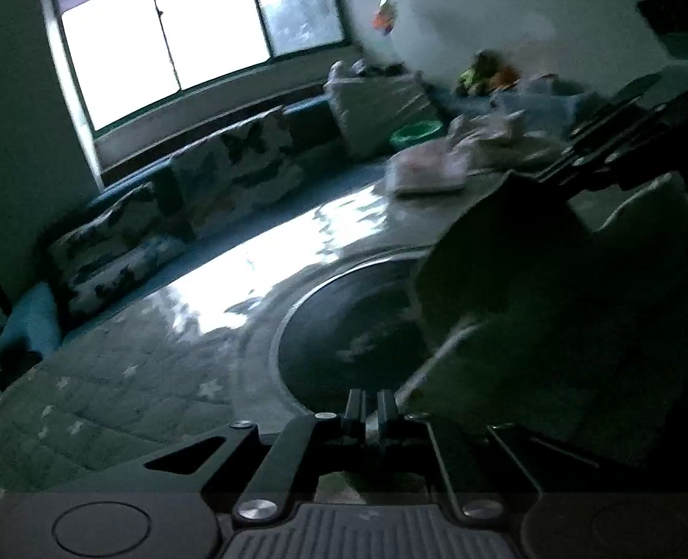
- For the spot at pixel (149, 332) and the spot at pixel (176, 430), whose distance to the camera is larger?
= spot at pixel (149, 332)
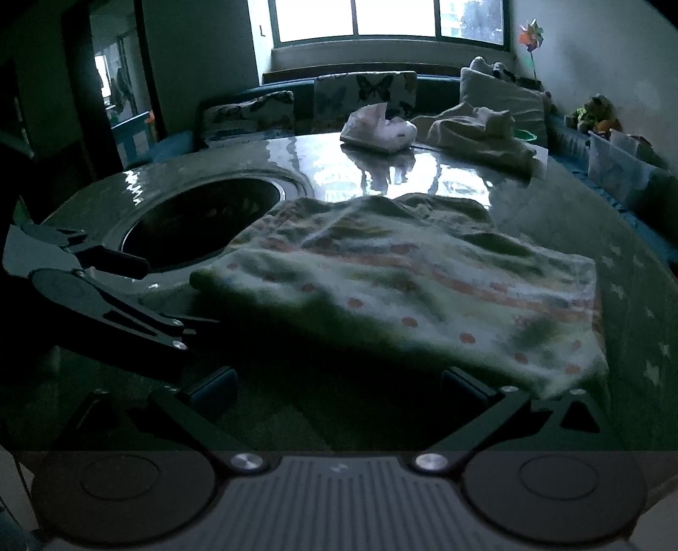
- For the spot at pixel (446, 244) and the spot at pixel (323, 310), whose distance to the camera is larger?
= spot at pixel (446, 244)
